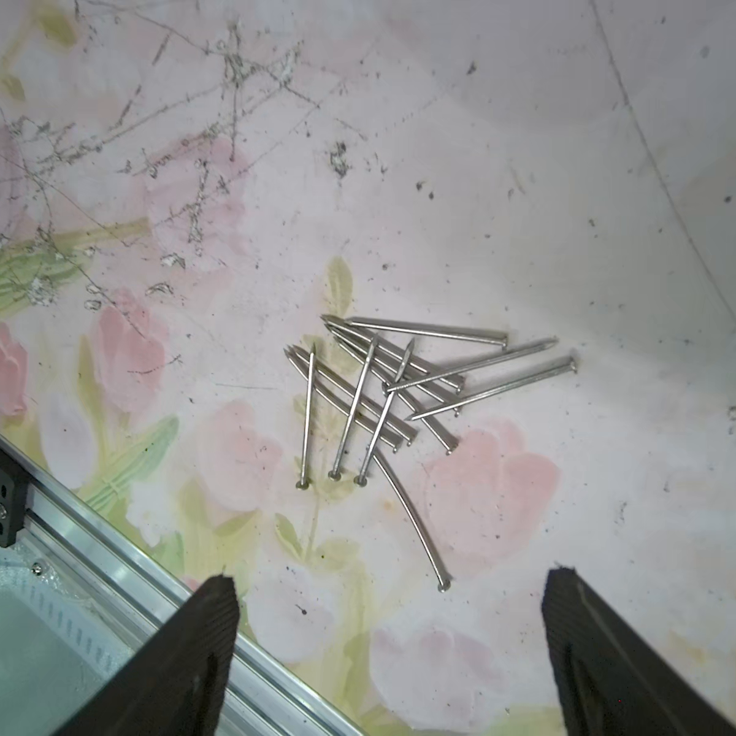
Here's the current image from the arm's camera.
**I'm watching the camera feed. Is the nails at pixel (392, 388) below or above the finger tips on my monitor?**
above

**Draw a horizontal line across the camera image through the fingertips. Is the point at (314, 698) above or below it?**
below

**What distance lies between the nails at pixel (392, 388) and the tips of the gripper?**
around 10.4cm

